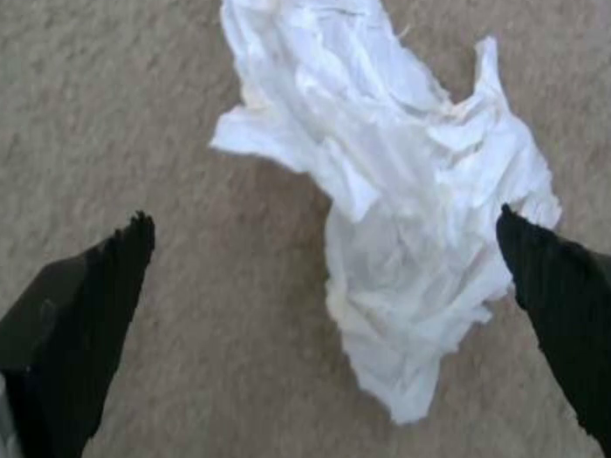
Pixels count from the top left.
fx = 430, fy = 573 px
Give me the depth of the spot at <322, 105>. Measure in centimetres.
It's about 11.4 centimetres away.
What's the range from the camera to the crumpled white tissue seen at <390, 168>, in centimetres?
Maybe 11.6 centimetres.
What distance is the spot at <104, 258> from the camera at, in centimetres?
It's 9.4 centimetres away.
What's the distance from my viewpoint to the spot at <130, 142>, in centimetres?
Roughly 13.2 centimetres.
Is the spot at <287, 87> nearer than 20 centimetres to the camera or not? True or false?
True
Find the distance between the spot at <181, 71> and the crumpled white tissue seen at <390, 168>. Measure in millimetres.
They're about 73 millimetres apart.
